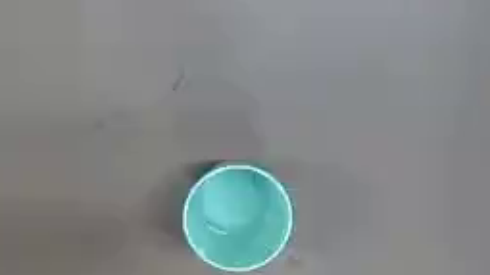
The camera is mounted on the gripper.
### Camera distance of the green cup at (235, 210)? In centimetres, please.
60.0

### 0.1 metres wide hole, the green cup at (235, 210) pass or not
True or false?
true

